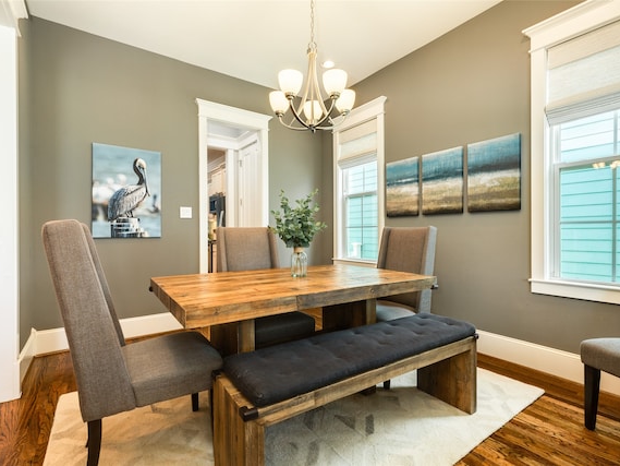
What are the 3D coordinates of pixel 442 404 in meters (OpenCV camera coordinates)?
(0.80, 1.03, 1.83)

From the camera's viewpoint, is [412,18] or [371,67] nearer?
[412,18]

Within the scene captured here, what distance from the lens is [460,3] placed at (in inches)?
100.0

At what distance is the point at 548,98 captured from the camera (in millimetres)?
2267

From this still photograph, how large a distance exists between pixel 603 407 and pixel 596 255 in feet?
3.15

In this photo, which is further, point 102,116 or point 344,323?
point 102,116

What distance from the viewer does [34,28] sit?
8.70 ft

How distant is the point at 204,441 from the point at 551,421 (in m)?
1.86

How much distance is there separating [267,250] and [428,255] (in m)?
1.34

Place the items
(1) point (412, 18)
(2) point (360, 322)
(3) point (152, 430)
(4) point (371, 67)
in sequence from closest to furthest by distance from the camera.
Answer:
1. (3) point (152, 430)
2. (2) point (360, 322)
3. (1) point (412, 18)
4. (4) point (371, 67)

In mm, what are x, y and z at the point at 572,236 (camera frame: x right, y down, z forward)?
(1912, 24, 2221)

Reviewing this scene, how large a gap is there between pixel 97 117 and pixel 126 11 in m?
0.97

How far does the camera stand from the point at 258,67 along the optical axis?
3.49m

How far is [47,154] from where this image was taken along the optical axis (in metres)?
2.69

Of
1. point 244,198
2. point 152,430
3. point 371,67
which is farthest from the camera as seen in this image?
point 244,198

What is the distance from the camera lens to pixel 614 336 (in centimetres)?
198

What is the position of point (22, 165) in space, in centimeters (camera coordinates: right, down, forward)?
(-212, -50, 222)

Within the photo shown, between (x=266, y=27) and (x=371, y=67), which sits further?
(x=371, y=67)

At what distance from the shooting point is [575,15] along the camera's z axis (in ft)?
6.89

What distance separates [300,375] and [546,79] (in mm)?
2708

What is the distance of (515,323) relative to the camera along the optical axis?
2446 mm

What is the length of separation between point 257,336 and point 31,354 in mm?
2016

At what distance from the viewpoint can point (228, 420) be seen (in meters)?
1.15
